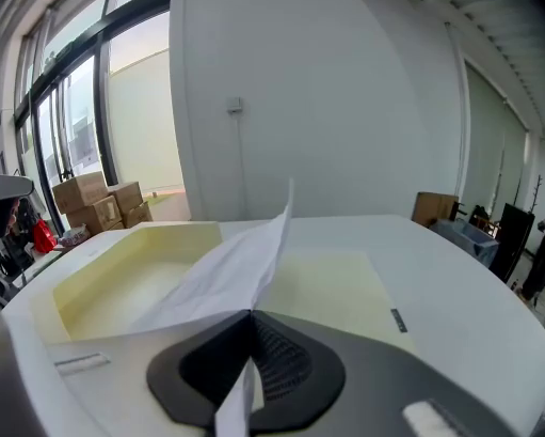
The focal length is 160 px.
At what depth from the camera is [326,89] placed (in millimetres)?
799

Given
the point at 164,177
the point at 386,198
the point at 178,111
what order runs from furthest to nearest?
the point at 164,177 > the point at 386,198 > the point at 178,111

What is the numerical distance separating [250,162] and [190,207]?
490 mm

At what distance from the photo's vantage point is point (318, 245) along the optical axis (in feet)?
1.15

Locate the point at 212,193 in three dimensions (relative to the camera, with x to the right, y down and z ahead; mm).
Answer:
(-378, -162, 981)

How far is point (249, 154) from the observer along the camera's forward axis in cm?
91.4

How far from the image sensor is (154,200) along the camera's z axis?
1.38 meters

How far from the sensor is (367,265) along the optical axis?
0.27 meters

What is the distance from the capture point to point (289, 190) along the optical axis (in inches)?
39.09

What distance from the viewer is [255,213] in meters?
1.05

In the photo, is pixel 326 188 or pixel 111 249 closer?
pixel 111 249

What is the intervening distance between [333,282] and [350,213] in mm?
963

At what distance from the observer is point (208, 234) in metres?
0.32

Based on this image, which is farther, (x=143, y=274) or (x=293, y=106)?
(x=293, y=106)

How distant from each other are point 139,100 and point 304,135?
4.680ft

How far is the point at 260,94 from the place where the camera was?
0.80 meters

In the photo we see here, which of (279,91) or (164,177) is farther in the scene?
(164,177)

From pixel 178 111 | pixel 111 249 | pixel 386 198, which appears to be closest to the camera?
pixel 111 249

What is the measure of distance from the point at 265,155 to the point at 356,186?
0.62 meters

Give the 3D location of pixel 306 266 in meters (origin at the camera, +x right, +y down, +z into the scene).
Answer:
(0.063, 0.086, 0.285)

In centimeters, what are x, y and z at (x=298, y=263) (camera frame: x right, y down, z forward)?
(4.9, 8.3, 29.4)

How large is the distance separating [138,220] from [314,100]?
4.650ft

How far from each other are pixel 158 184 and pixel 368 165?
1700mm
